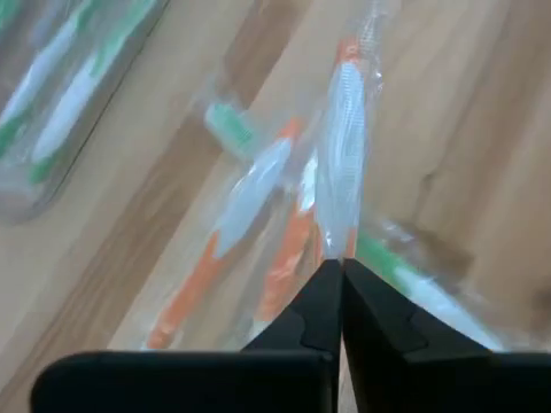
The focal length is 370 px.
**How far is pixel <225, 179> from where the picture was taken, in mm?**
187

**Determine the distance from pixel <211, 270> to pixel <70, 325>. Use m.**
0.071

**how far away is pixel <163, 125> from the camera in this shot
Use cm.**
19.8

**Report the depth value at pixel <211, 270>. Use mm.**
178

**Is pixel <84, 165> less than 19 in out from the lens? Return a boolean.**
True

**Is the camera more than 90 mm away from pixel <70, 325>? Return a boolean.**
True

